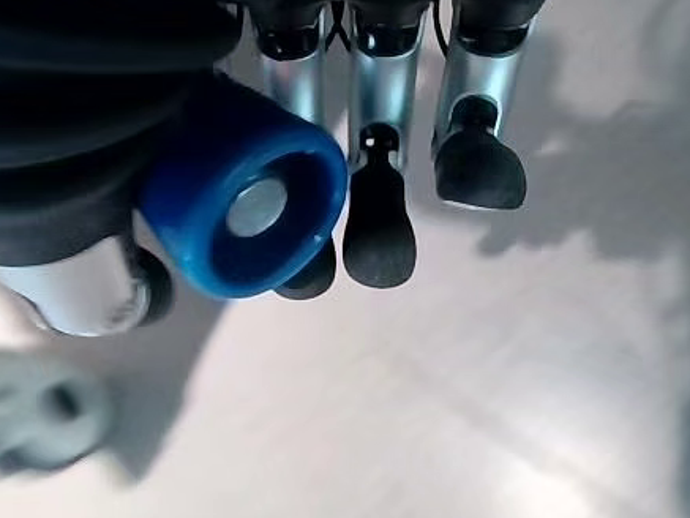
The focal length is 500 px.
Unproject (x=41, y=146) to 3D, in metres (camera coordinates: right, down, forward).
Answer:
(-0.039, -0.014, 0.062)

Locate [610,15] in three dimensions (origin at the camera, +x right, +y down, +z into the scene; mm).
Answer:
(219, -203, 428)

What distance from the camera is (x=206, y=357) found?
1.677ft

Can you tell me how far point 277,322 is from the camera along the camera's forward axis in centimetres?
48.5

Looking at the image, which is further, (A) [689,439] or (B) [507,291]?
(B) [507,291]

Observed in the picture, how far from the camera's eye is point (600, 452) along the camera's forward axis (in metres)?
0.361

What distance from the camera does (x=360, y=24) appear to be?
12.9 centimetres

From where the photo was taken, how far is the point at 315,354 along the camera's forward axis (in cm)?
46.4

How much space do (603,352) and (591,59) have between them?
9.39 inches

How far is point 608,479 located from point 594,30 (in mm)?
349

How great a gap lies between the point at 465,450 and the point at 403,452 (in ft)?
0.162

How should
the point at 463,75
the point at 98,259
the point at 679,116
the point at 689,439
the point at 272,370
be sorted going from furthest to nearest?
the point at 272,370
the point at 679,116
the point at 689,439
the point at 463,75
the point at 98,259

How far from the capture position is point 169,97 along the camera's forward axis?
2.75 inches

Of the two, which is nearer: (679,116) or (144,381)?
(679,116)

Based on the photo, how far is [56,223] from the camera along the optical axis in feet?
0.259

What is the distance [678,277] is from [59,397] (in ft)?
1.837

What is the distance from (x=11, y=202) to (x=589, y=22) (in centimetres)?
48.1

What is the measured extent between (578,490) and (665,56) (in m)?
0.333

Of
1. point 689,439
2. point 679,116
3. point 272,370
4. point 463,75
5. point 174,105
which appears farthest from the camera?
point 272,370

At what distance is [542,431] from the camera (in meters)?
0.378

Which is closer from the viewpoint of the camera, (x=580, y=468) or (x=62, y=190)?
(x=62, y=190)

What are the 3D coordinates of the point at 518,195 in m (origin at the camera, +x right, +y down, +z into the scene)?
(0.043, -0.016, 0.128)

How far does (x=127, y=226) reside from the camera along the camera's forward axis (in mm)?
93
